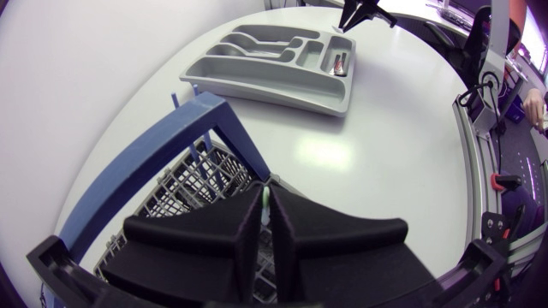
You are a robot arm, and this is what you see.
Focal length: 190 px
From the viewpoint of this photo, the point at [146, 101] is 18.5 inches away.
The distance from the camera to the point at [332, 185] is 10.2 inches.
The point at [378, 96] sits 13.4 inches from the camera.
